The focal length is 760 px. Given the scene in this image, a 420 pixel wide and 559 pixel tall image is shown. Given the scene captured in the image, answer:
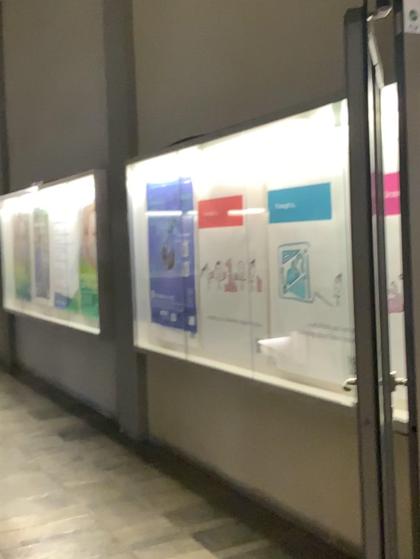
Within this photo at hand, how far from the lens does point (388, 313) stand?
92.2 inches

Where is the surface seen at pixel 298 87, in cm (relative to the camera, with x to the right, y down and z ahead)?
(46, -100, 393)

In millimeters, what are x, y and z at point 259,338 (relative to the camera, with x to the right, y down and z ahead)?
(285, 337, 4422)

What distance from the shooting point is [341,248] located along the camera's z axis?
12.0 feet

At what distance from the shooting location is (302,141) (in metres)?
3.90

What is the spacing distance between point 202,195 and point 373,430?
323 centimetres

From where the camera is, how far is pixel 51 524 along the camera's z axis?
435 centimetres

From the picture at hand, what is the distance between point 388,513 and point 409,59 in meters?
1.07

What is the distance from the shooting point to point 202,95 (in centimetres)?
486

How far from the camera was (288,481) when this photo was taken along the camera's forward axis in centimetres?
428

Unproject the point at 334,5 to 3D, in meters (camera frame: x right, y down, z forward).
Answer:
(0.62, -1.36, 3.71)

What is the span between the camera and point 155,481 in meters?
5.07

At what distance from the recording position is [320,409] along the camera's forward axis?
390cm

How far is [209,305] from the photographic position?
494 cm
